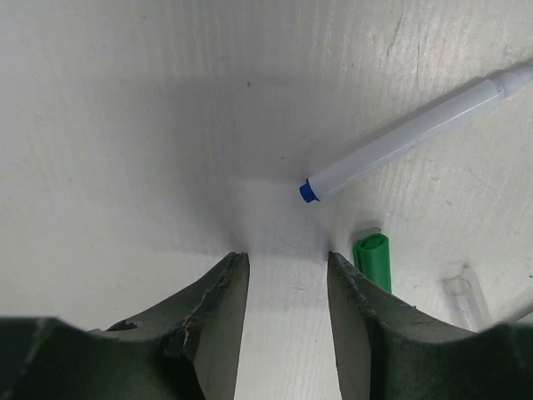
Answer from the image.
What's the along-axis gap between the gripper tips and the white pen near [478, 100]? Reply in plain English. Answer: Around 1.7 cm to go.
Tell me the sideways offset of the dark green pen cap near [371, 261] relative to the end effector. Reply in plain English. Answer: 3.4 cm to the right to line up with the dark green pen cap near [371, 261].
